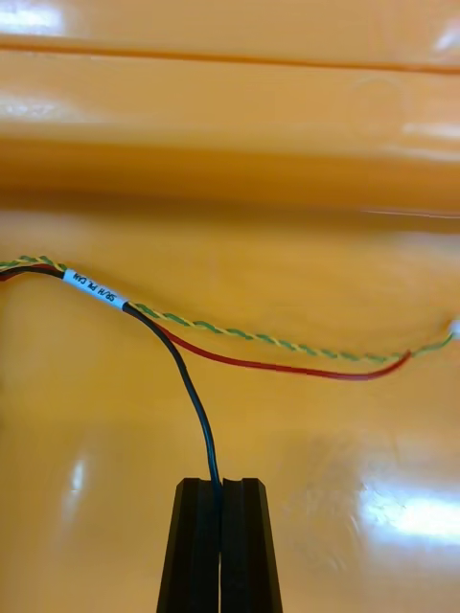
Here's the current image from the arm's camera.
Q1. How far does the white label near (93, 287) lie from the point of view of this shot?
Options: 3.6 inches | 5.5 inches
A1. 5.5 inches

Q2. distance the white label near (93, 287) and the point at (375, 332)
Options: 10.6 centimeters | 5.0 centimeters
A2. 10.6 centimeters

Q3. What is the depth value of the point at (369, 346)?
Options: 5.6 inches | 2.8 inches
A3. 5.6 inches

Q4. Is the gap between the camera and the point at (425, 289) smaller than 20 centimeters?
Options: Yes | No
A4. Yes

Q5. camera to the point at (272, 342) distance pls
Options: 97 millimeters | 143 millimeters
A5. 143 millimeters

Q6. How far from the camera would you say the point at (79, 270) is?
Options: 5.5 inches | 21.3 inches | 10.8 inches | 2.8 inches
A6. 5.5 inches

